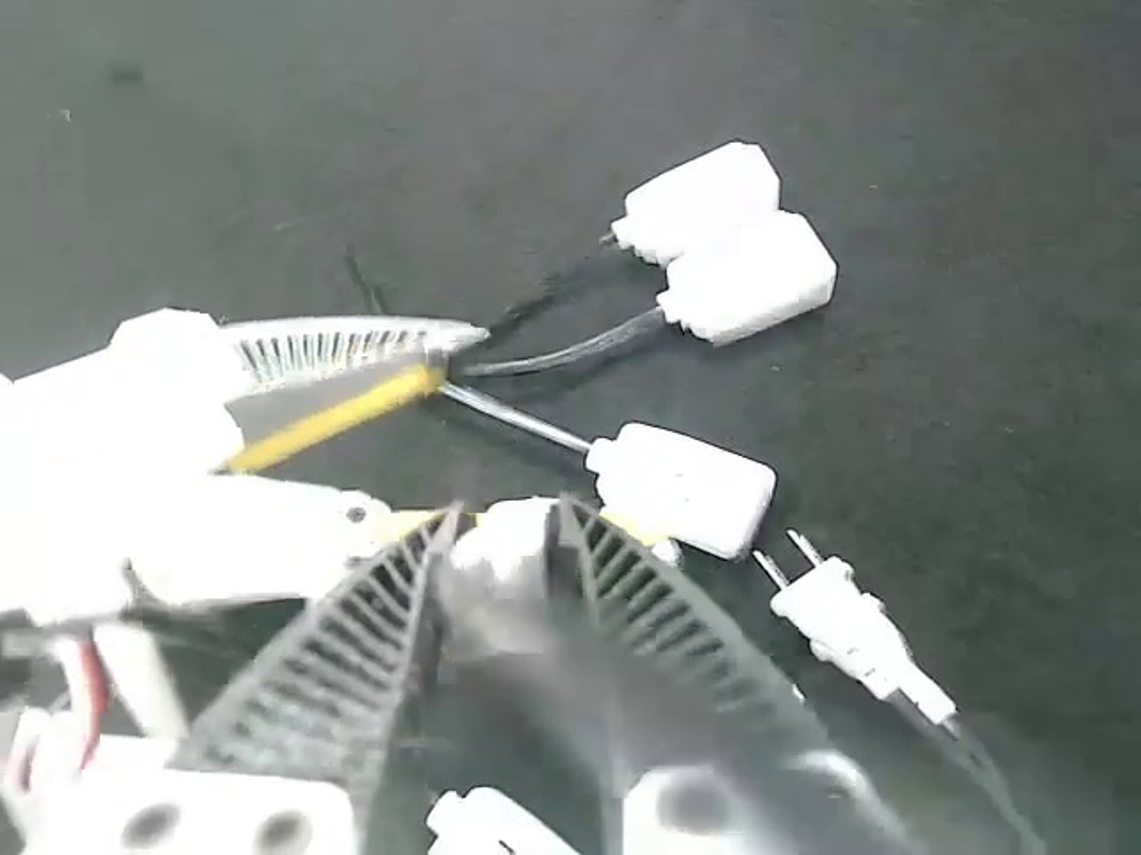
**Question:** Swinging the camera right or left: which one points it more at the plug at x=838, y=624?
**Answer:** right

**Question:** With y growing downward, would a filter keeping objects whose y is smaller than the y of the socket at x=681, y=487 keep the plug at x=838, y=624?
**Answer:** no

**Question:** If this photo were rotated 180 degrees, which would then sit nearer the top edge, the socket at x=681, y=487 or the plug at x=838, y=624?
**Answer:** the plug

